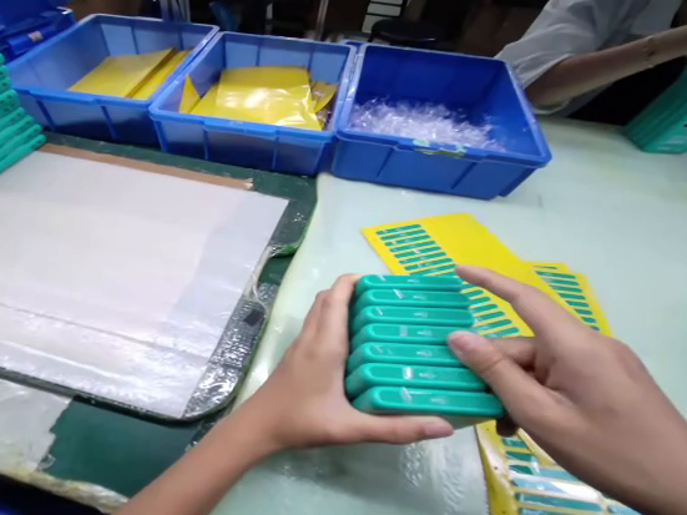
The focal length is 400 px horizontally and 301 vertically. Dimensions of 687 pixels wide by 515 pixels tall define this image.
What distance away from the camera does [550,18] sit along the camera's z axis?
2.467 feet

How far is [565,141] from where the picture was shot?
0.760m

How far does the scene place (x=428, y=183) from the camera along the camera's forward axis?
562mm

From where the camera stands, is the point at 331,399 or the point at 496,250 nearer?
the point at 331,399

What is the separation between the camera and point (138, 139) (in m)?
0.531

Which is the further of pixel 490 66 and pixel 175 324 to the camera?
pixel 490 66

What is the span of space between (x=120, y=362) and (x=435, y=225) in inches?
16.13

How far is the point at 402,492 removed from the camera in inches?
12.29

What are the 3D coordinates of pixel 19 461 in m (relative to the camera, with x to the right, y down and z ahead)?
(-0.248, 0.210, 0.263)

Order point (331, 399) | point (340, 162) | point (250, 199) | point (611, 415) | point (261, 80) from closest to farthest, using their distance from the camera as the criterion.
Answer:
point (611, 415)
point (331, 399)
point (250, 199)
point (340, 162)
point (261, 80)

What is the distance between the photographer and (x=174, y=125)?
48.1 cm

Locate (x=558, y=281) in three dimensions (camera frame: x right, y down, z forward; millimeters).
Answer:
(228, 34, 510)

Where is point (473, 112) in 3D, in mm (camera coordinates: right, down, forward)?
(212, -334, 754)

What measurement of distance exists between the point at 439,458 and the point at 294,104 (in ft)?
1.975

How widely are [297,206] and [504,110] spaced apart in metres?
0.396

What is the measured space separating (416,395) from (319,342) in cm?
6.7

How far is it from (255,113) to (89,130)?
250mm

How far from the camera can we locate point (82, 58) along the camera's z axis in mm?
634

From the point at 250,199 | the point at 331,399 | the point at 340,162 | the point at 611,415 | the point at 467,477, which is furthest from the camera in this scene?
the point at 340,162

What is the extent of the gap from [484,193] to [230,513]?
0.531 m

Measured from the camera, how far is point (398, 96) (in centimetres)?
75.5

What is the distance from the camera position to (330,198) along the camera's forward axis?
0.521 metres
